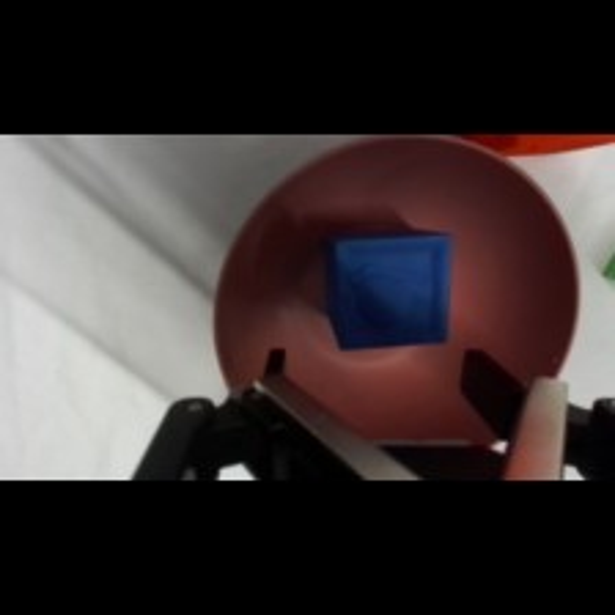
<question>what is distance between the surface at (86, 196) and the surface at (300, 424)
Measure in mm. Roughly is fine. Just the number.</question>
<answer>186</answer>
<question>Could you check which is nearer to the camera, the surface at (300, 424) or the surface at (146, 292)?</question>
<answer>surface at (300, 424)</answer>
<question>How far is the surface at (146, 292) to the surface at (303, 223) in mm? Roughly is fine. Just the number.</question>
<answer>107</answer>
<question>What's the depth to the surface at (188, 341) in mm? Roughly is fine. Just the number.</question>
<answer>216</answer>
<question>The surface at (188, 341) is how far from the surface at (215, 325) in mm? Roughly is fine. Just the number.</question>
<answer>75</answer>
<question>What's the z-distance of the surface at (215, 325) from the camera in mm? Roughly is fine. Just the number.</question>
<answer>151</answer>
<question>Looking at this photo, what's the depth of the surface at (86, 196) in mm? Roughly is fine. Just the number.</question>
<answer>189</answer>
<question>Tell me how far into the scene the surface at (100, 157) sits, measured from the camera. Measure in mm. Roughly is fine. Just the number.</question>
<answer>183</answer>
